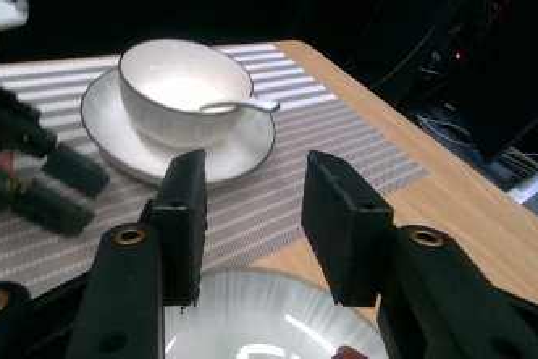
Question: Which is the far one, the white bowl @ x=180, y=75 or the spoon? Return JSON.
Answer: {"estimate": "white bowl"}

